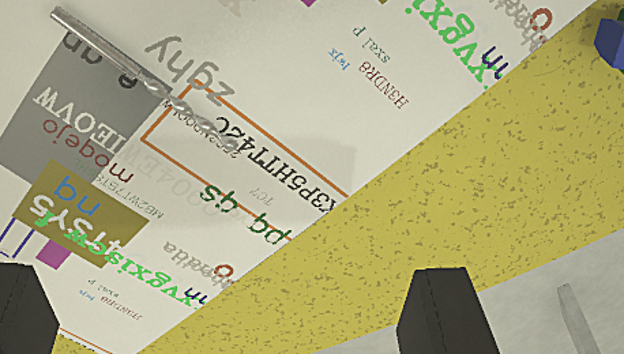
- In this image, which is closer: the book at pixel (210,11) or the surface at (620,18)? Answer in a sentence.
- In the depth comparison of the book at pixel (210,11) and the surface at (620,18), the closer one is the book at pixel (210,11).
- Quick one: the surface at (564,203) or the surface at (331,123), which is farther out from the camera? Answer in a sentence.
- Of the surface at (331,123) and the surface at (564,203), the more distant from the viewpoint is the surface at (564,203).
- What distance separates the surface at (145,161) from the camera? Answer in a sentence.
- Looking through the camera, the surface at (145,161) is about 5.5 in away.
